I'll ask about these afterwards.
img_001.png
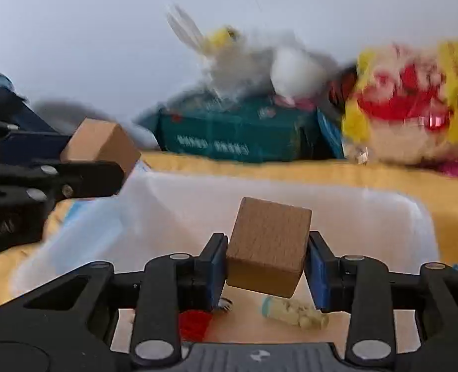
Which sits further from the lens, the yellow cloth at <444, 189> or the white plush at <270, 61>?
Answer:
The white plush
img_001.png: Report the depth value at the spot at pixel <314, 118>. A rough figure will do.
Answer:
About 22 inches
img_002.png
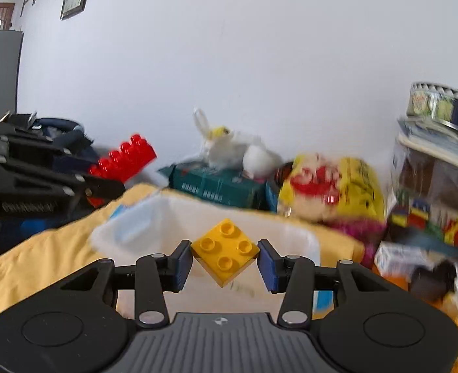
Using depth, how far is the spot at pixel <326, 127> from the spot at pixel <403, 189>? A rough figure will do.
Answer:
About 12 inches
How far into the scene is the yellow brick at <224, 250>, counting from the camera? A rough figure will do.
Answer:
About 5 inches
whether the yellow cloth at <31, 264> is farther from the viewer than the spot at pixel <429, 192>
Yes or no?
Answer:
No
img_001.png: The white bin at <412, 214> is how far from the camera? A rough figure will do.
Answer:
About 10 inches
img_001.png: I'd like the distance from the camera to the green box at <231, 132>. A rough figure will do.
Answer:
About 23 inches
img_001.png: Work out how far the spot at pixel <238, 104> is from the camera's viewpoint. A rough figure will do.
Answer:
About 24 inches
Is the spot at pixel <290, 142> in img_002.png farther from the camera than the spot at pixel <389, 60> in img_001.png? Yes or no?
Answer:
Yes
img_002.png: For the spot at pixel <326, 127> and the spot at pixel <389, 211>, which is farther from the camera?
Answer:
The spot at pixel <326, 127>
